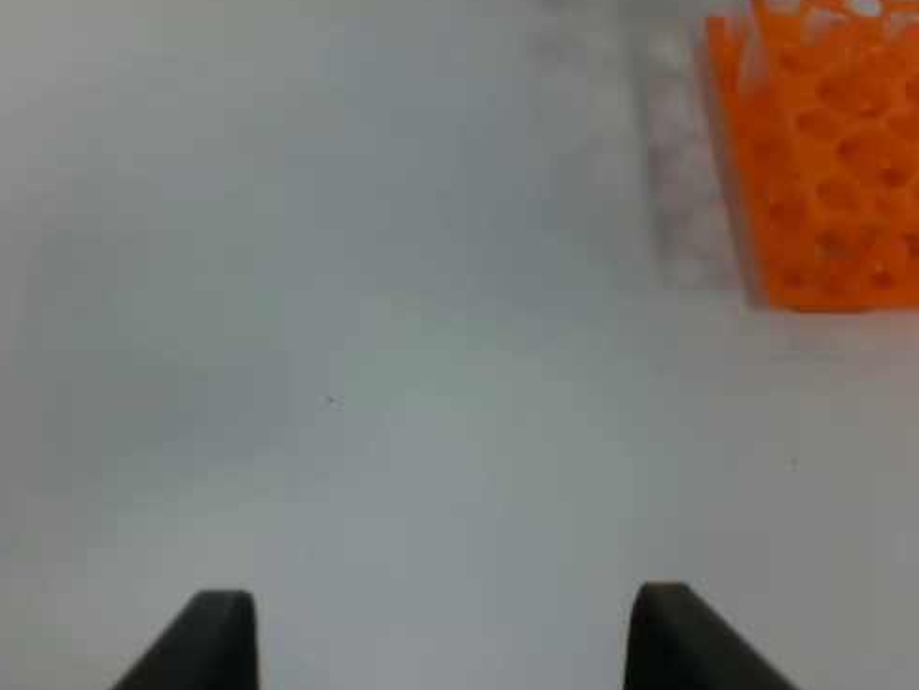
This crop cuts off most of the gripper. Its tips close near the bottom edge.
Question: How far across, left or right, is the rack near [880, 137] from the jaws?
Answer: 178 mm to the right

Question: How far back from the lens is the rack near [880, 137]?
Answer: 448 mm

